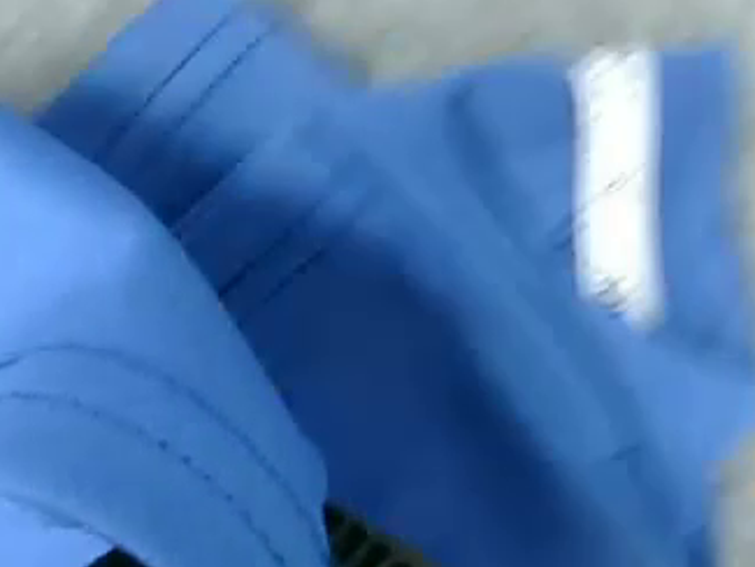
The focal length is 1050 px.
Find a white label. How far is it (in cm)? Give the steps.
Location: (612, 187)
Endpoints: (615, 49), (618, 312)
Apparent size = √((618 − 615)² + (312 − 49)²) = 263 px
Real size ≈ 4.7 cm
Distance = focal length × real size / apparent size = 1050 × 4.7 / 263 = 18.8 cm
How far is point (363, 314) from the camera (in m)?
0.172
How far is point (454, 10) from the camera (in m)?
0.184
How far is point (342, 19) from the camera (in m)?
0.183
